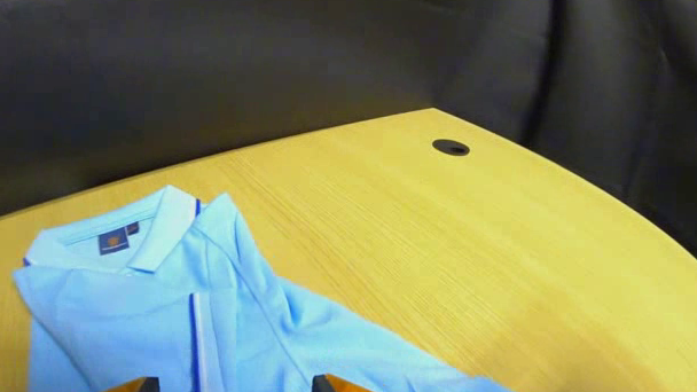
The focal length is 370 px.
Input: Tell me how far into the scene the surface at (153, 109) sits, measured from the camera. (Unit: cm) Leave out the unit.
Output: 32
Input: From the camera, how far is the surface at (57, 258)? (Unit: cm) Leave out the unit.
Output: 23
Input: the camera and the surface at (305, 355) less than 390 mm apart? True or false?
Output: True.
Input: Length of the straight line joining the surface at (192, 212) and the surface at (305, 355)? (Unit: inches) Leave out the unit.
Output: 8
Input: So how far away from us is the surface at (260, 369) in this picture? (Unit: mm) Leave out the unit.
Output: 178
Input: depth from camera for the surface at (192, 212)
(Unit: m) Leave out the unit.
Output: 0.31
